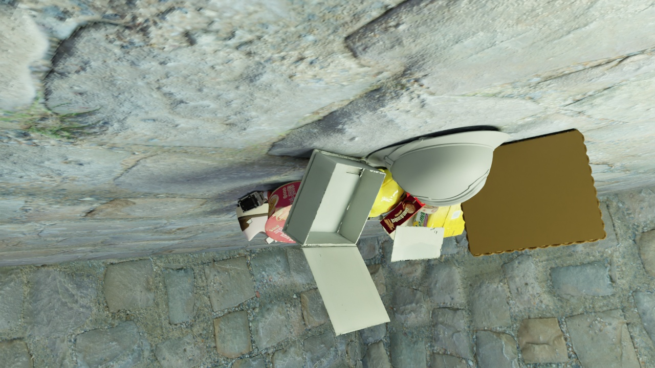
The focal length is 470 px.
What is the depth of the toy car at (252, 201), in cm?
117.3
